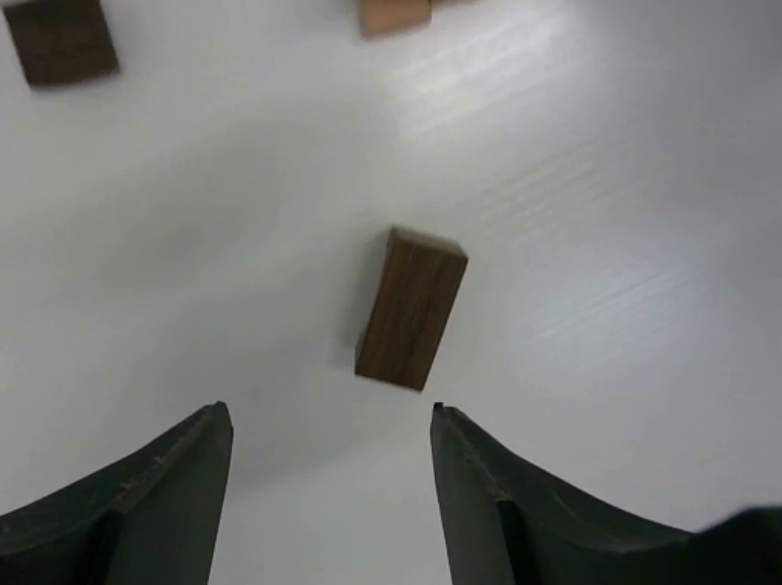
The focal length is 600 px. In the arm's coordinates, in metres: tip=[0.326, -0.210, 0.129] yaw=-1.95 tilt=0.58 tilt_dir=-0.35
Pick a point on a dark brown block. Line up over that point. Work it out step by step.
Dark brown block: at (426, 264)
Where the gripper would land: (344, 305)
Offset right in the picture ~ 0.033 m
Offset up in the picture ~ 0.023 m
Picture right, in the arm's axes = (cos(yaw), sin(yaw)) = (cos(-1.95), sin(-1.95)) = (-0.370, -0.929)
Picture up, in the arm's axes = (-sin(yaw), cos(yaw)) = (0.929, -0.370)
Move = offset right * picture right + offset up * picture up = 0.033 * (-0.370, -0.929) + 0.023 * (0.929, -0.370) = (0.009, -0.039) m
New position = tip + move = (0.326, -0.210) + (0.009, -0.039) = (0.335, -0.249) m
Length of the move = sqrt(0.009**2 + (-0.039)**2) = 0.040 m
Lined up already (within 0.02 m)? 0.040 >= 0.02, so no
